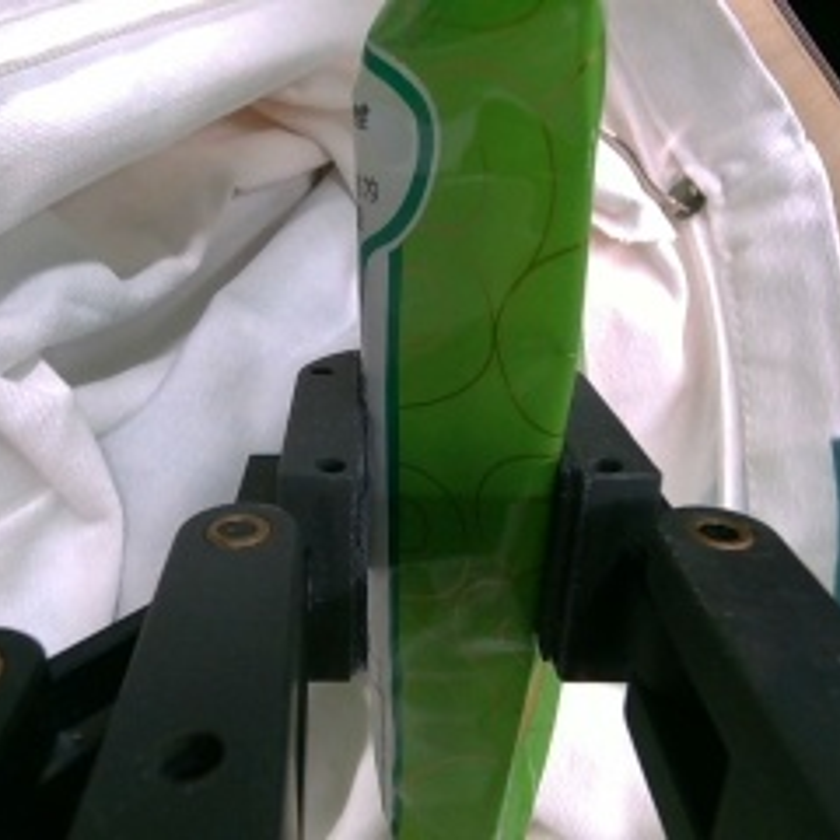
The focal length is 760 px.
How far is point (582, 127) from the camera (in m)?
0.07
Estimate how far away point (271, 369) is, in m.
0.18
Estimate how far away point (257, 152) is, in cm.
19.0
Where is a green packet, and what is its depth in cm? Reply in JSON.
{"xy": [481, 78], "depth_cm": 6.6}
